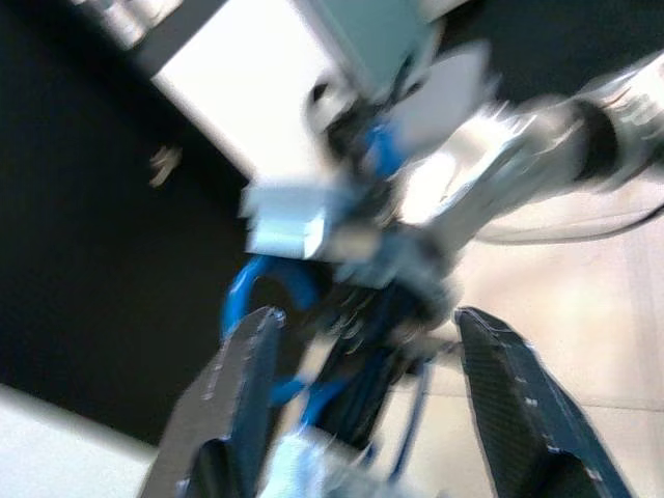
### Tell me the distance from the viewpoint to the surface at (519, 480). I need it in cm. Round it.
Depth: 7 centimeters.

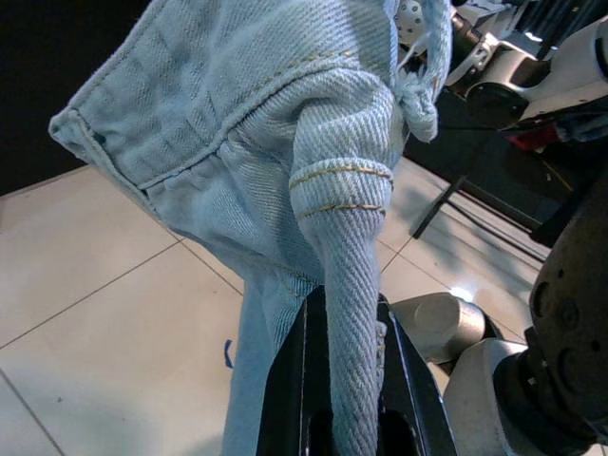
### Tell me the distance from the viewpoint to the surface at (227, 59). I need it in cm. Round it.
Depth: 10 centimeters.

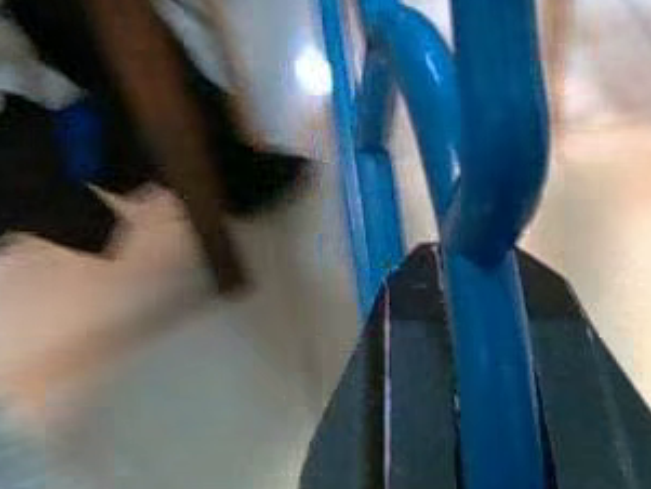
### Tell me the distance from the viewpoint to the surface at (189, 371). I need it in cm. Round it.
Depth: 94 centimeters.

